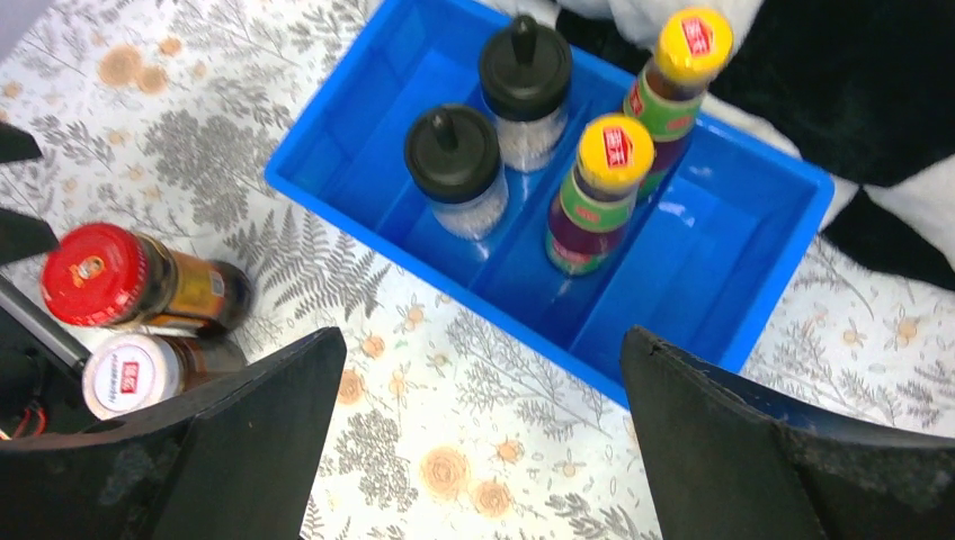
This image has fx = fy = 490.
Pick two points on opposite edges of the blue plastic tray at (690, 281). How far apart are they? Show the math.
Actual size ≈ 19.6 cm
Edges: (478, 313), (613, 66)
Apparent size = sqrt((613 - 478)^2 + (313 - 66)^2) = 281 px
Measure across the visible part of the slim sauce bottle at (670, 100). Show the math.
Actual size ≈ 3.6 cm
Edges: (634, 83), (697, 113)
Apparent size = sqrt((697 - 634)^2 + (113 - 83)^2) = 70 px
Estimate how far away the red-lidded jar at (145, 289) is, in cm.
32.1
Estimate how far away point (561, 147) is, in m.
0.390
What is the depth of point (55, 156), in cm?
47.5
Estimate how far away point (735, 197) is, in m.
0.381
